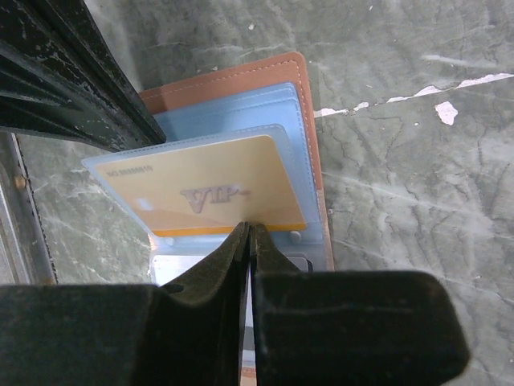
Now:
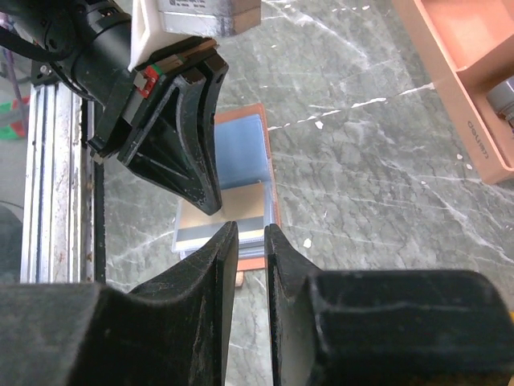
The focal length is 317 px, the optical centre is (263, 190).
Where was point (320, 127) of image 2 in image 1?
[447, 120]
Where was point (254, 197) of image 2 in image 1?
hidden
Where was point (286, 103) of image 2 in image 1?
[361, 47]
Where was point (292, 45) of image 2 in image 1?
out of view
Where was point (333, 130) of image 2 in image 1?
[485, 132]
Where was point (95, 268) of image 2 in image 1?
hidden
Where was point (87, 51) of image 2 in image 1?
out of view
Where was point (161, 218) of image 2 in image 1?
[130, 264]
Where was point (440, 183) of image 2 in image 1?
out of view
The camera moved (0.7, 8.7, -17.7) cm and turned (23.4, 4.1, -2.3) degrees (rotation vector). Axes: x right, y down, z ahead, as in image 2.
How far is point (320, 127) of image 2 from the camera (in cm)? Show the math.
Match in image 1: (447, 120)
Lens distortion: small
Without the rotation = (447, 120) rotated by (-23.4, -4.1, 2.3) degrees = (418, 258)
Parallax in y = 258 - 127 = 131 px
Pixels from centre = 258 - 190 = 68 px
Depth = (focal length * move down - pixels from centre * move ahead) / parallax = (317 * 8.7 - 68 * (-17.7)) / 131 = (2757.9 - (-1203.6)) / 131 = 3961.5 / 131 = 30.2 cm
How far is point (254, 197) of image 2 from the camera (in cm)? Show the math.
Match in image 1: hidden, so can't triangulate
Estimated depth: about 29.1 cm
